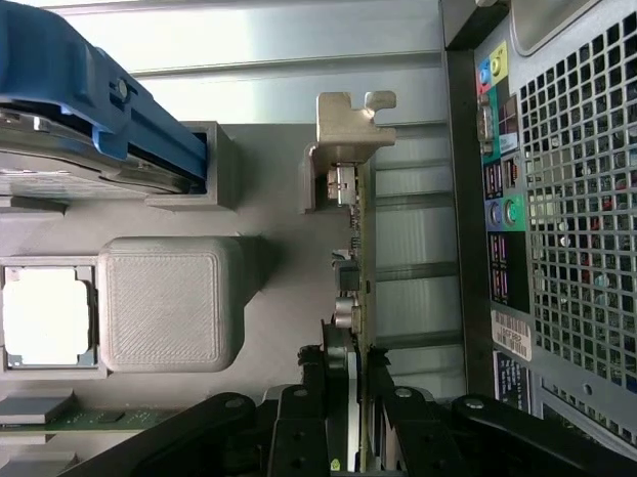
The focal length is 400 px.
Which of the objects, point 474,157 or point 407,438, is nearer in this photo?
point 407,438

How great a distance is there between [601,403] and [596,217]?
0.208 ft

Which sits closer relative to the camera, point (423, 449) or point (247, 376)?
point (423, 449)

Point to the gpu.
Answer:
(357,260)

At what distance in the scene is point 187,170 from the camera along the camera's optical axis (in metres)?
0.161

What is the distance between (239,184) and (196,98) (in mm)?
56

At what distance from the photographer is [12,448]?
0.220 meters

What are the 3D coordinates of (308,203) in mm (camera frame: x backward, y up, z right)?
(-184, 16, -4)

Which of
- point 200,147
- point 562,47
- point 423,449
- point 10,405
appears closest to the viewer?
point 423,449

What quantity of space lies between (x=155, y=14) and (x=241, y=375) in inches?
8.18

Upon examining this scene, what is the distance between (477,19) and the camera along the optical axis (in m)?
0.184

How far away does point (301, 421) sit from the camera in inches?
3.40

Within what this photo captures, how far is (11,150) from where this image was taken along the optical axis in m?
0.088

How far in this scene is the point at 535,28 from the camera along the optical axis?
0.161 metres

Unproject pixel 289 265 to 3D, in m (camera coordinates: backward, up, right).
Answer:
(-0.223, -0.015, -0.016)

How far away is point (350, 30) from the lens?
0.743 ft

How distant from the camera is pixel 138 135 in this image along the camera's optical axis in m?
0.113

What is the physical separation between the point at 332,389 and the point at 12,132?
113 millimetres
